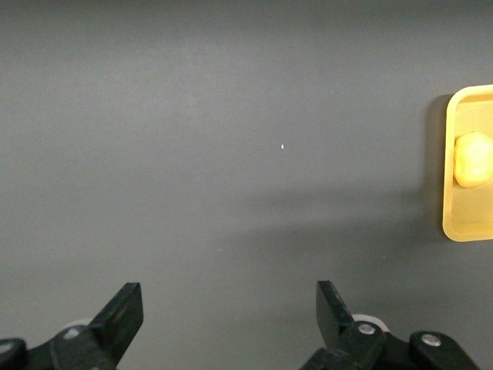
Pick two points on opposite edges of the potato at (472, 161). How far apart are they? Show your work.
Real size: about 9.2 cm
Edge pixels: (472, 132), (472, 187)
Size in the image = 187 - 132 = 55 px
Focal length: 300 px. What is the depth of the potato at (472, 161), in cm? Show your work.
Depth = focal length * real size / size in the image = 300 * 9.2 / 55 = 50.2 cm
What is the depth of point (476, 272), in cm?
56.6
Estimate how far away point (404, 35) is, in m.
0.485
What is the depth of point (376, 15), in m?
0.479
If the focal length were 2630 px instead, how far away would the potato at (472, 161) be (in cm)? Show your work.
Depth = focal length * real size / size in the image = 2630 * 9.2 / 55 = 439.9 cm
